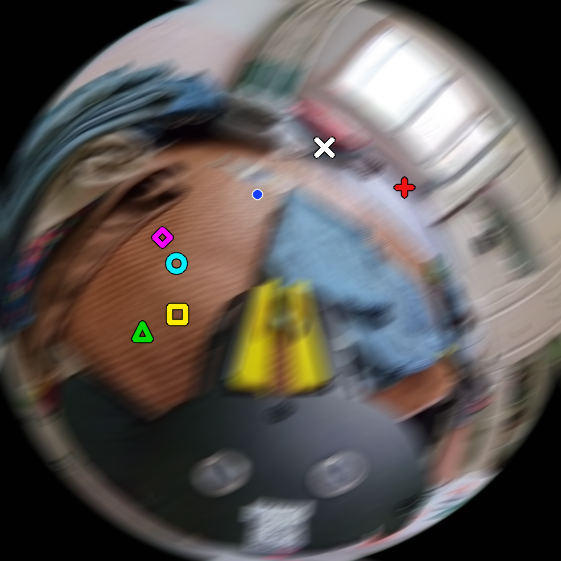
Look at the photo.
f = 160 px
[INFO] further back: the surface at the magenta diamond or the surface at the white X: The surface at the white X
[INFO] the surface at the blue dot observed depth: 45.3 cm
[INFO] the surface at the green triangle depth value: 20.3 cm
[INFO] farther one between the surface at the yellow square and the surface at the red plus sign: The surface at the red plus sign
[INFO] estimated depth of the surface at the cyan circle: 26.6 cm
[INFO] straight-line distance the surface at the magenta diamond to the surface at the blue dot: 30.4 cm
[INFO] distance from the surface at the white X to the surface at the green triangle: 121.3 cm
